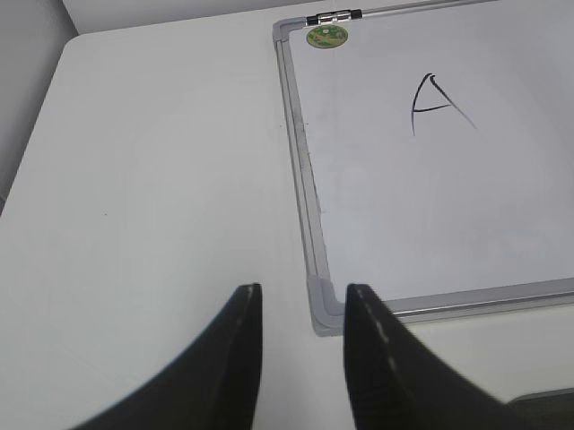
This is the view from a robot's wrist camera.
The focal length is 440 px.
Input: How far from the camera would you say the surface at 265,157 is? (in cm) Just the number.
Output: 47.4
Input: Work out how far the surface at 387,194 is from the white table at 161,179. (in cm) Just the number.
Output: 23.4
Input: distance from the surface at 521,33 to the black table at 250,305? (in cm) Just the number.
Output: Black table not visible.
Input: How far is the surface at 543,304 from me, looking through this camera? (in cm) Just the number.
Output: 34.6
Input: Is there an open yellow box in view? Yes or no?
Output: No.
